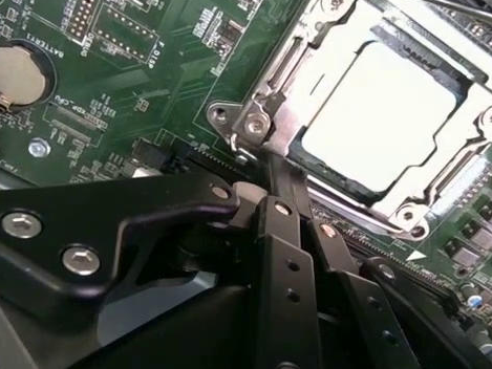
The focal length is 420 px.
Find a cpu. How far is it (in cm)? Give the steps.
Location: (391, 110)
Opposite edges: (345, 175), (419, 68)
Size in the image = sqrt((419 - 345)**2 + (175 - 68)**2) = 130 px
Actual size ~ 4.4 cm
Distance = focal length * actual size / size in the image = 420 * 4.4 / 130 = 14.2 cm
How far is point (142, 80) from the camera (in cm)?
14.7
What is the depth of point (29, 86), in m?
0.142
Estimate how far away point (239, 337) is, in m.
0.076
